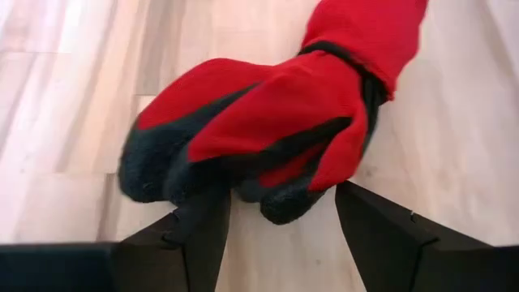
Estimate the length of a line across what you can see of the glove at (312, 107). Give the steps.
Actual span ≈ 15.1 cm
Edge pixels: (138, 200), (414, 54)
Apparent span = √((414 - 138)² + (200 - 54)²) = 312 px
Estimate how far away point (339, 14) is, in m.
0.138
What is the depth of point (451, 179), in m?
0.164
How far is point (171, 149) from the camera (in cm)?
9.8
